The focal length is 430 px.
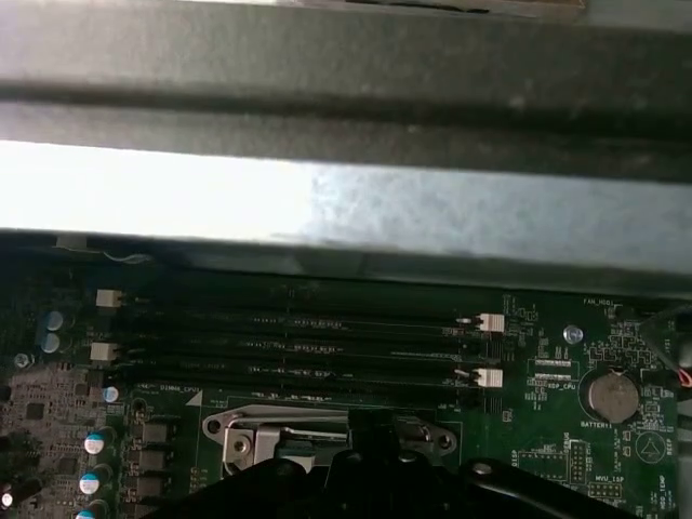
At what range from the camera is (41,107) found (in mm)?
33

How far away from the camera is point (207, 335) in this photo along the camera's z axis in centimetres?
17.7

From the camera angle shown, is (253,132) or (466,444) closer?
(253,132)

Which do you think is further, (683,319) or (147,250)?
(683,319)

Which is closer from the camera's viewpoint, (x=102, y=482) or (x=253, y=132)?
(x=253, y=132)

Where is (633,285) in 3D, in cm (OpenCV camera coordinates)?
(11.4, 0.9, 16.7)

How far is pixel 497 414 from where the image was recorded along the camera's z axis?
0.17 meters

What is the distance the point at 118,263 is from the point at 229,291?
4.8 cm

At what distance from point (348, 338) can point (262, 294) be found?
4.0cm

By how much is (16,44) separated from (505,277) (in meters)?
0.16

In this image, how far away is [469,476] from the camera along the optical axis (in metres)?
0.10

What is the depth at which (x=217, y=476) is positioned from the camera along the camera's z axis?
17.2cm

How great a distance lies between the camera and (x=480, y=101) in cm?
3.2

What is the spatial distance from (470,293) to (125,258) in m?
0.14

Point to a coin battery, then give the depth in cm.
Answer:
(613, 395), 17.0 cm

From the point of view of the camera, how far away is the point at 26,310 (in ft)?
0.59

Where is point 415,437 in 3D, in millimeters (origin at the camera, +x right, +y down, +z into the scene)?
(29, 69, 170)

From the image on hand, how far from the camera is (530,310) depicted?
0.18 m
